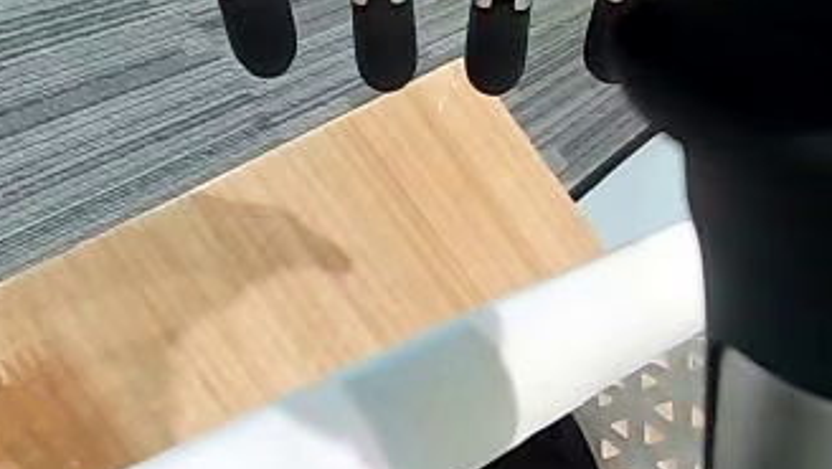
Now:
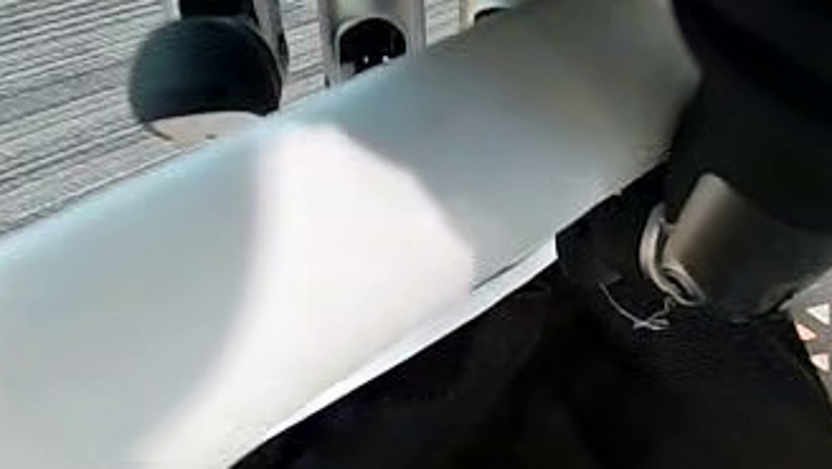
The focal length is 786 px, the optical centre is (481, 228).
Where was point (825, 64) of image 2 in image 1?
on the gripper
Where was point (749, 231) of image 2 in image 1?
on the gripper
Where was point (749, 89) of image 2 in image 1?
on the gripper
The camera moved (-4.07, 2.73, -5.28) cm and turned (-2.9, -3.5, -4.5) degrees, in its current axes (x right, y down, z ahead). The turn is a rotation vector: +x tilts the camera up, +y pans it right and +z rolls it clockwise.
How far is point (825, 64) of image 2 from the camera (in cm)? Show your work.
Same point in image 1: it moves with the camera, so can't triangulate
Estimated depth ≈ 6.3 cm
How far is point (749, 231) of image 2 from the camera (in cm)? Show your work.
Same point in image 1: it moves with the camera, so can't triangulate
Estimated depth ≈ 9.7 cm
